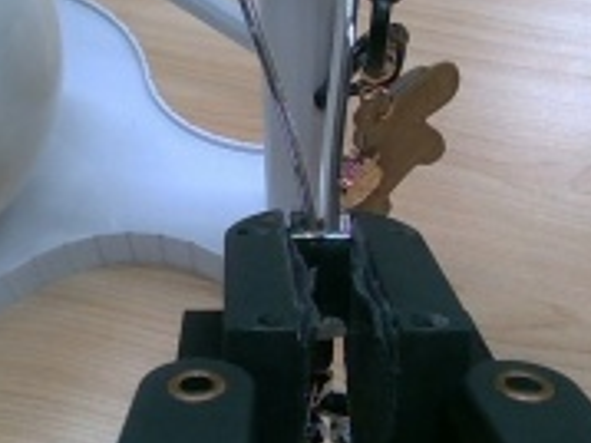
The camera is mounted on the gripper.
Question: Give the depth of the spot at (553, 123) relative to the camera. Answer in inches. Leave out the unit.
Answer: 10.7

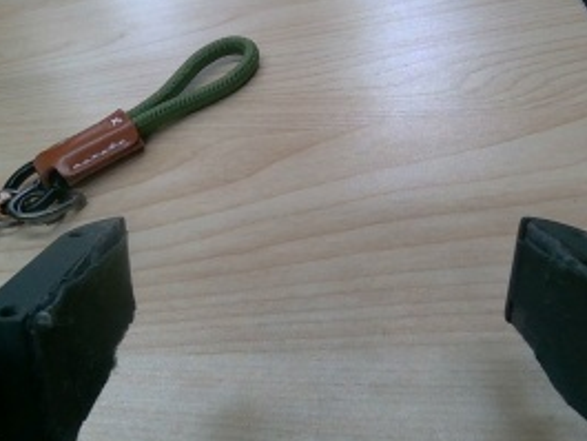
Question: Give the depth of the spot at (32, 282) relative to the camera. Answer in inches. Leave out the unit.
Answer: 2.8

